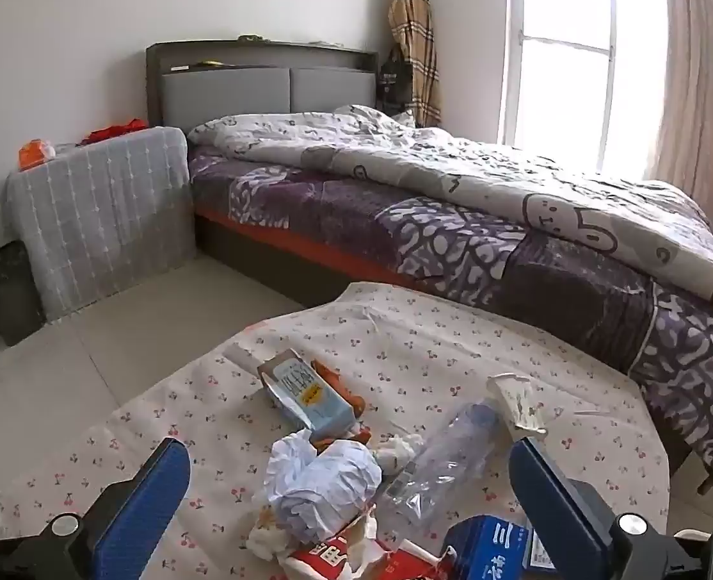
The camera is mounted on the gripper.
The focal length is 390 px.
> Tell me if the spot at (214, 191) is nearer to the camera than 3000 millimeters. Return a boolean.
true
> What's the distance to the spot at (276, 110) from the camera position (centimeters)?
188.2
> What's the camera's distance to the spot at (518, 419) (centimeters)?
36.8
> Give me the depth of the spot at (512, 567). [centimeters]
22.3
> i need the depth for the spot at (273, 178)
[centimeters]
112.6
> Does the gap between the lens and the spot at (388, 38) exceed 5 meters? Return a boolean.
false
